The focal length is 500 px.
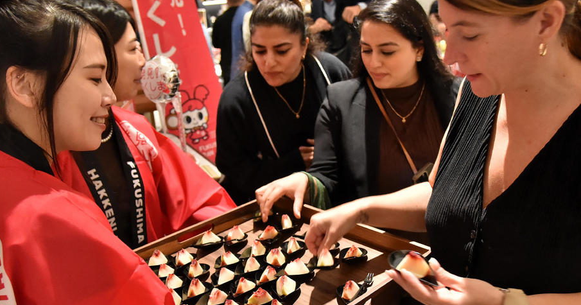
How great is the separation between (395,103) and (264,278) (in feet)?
3.11

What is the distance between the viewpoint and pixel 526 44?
0.94 metres

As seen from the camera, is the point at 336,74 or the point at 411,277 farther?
the point at 336,74

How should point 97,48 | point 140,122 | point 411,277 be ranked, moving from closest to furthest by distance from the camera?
point 411,277 < point 97,48 < point 140,122

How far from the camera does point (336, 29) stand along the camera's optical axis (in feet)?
14.1

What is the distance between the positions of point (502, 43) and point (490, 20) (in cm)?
5

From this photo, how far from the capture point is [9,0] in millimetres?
981

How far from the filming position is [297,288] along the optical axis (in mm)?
1208

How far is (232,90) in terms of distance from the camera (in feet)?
7.52

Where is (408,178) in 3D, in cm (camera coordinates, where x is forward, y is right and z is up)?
(182, 43, -9)

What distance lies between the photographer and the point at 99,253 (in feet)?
2.92

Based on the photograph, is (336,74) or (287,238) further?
(336,74)

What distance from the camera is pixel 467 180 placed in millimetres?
1096

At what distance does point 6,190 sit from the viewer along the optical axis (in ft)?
2.89

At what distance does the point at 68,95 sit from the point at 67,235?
29 cm

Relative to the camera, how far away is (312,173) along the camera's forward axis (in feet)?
6.04

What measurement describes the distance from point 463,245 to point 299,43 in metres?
1.39

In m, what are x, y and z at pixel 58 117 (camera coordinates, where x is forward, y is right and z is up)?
(0.99, -0.47, 0.07)

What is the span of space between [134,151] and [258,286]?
2.30 ft

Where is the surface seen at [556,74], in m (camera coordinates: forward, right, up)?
(0.98, 0.51, 0.15)

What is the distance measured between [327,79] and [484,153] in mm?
1324

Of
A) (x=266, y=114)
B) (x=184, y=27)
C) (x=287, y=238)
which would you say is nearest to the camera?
(x=287, y=238)

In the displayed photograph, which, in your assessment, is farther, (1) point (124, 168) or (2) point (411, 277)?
(1) point (124, 168)
